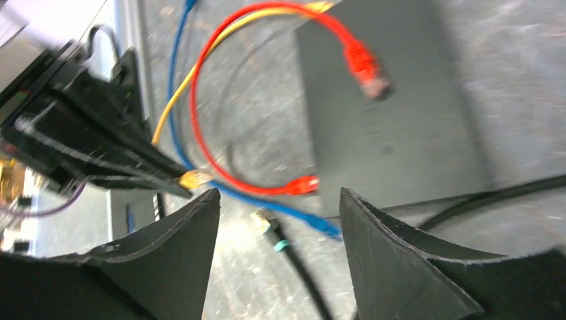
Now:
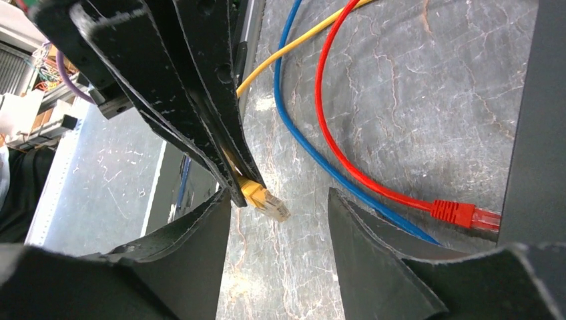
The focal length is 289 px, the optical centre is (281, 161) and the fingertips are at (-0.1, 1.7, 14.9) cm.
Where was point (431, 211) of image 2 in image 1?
[289, 191]
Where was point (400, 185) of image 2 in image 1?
[272, 181]
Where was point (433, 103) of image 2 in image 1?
[274, 116]
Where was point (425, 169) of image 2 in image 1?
[283, 163]
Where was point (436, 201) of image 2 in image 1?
[289, 183]
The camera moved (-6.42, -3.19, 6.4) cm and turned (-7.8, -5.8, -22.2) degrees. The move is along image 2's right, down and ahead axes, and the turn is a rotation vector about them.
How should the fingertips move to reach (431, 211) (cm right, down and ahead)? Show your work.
Same point in image 1: (289, 191)
Lens distortion: small
With the camera's turn undone = (289, 191) rotated by (7.8, 5.8, 22.2) degrees = (313, 159)
Parallax in x = 313 - 431 = -118 px
Pixels from centre = 313 - 281 = 32 px
Depth = (focal length × move right - pixels from centre × move ahead) / parallax = (289 × (-6.42) - 32 × 6.4) / (-118) = (-1855.38 - 204.8) / (-118) = -2060.18 / (-118) = 17.5 cm
Right of the camera = (x - centre x) × depth / focal length = (431 - 281) × 17.5 / 289 = 9.1 cm
Down from the camera = (y - centre y) × depth / focal length = (211 - 161) × 17.5 / 289 = 3.0 cm
Offset = (right, down, depth) - fingertips = (9.1, 3.0, 17.5) - (-0.1, 1.7, 14.9) = (9.2, 1.3, 2.6) cm
Between the fingers? no
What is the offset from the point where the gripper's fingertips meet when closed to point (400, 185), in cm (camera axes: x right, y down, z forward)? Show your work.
Same point in image 1: (272, 181)
Lens distortion: small
With the camera's turn undone = (272, 181) rotated by (7.8, 5.8, 22.2) degrees = (301, 143)
Parallax in x = 301 - 400 = -99 px
Pixels from centre = 301 - 281 = 20 px
Depth = (focal length × move right - pixels from centre × move ahead) / parallax = (289 × (-6.42) - 20 × 6.4) / (-99) = (-1855.38 - 128) / (-99) = -1983.38 / (-99) = 20.0 cm
Right of the camera = (x - centre x) × depth / focal length = (400 - 281) × 20.0 / 289 = 8.2 cm
Down from the camera = (y - centre y) × depth / focal length = (185 - 161) × 20.0 / 289 = 1.7 cm
Offset = (right, down, depth) - fingertips = (8.2, 1.7, 20.0) - (-0.1, 1.7, 14.9) = (8.3, 0.0, 5.1) cm
Between the fingers? no
